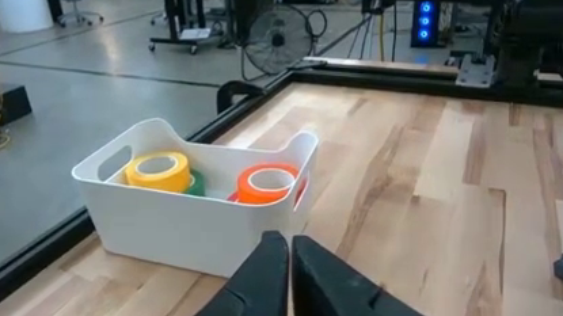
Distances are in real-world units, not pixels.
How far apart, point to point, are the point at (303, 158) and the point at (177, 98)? 293 centimeters
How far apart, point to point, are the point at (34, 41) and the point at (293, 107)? 513 centimeters
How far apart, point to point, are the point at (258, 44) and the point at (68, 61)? 201 centimeters
